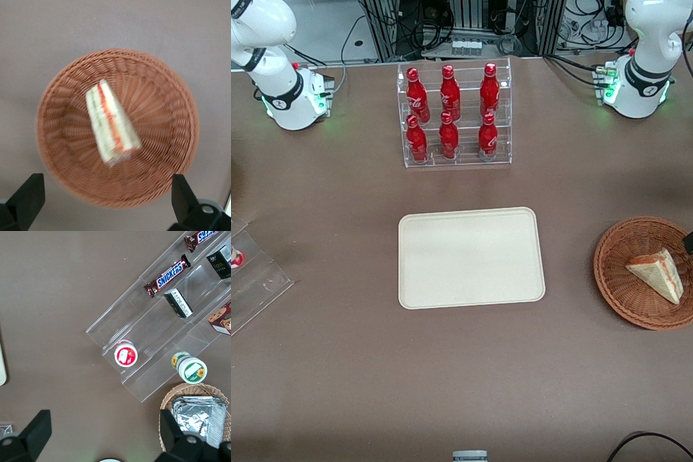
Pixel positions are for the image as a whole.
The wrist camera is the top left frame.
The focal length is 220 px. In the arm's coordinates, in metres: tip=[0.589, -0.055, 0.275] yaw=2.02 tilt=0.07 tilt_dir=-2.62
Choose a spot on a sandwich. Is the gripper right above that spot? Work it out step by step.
Sandwich: at (110, 124)
Where the gripper would land: (118, 131)
Error right in the picture ≈ -0.011 m
Error up in the picture ≈ 0.009 m
Picture right, in the arm's axes = (cos(yaw), sin(yaw)) = (cos(2.02), sin(2.02)) = (-0.434, 0.901)
Picture up, in the arm's axes = (-sin(yaw), cos(yaw)) = (-0.901, -0.434)
Move = error right * picture right + error up * picture up = -0.011 * (-0.434, 0.901) + 0.009 * (-0.901, -0.434) = (-0.003, -0.014) m
Goal = tip + move = (0.589, -0.055) + (-0.003, -0.014) = (0.586, -0.069) m
Distance to move = sqrt((-0.003)^2 + (-0.014)^2) = 0.014 m
Lined up (within 0.02 m)? 0.014 < 0.02, so yes
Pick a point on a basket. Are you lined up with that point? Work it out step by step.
Basket: at (169, 99)
Where the gripper would land: (118, 131)
Error right in the picture ≈ 0.096 m
Error up in the picture ≈ 0.042 m
Picture right, in the arm's axes = (cos(yaw), sin(yaw)) = (cos(2.02), sin(2.02)) = (-0.434, 0.901)
Picture up, in the arm's axes = (-sin(yaw), cos(yaw)) = (-0.901, -0.434)
Move = error right * picture right + error up * picture up = 0.096 * (-0.434, 0.901) + 0.042 * (-0.901, -0.434) = (-0.080, 0.068) m
Goal = tip + move = (0.589, -0.055) + (-0.080, 0.068) = (0.509, 0.013) m
Distance to move = sqrt((-0.080)^2 + 0.068^2) = 0.105 m
Lined up (within 0.02 m)? 0.105 >= 0.02, so no
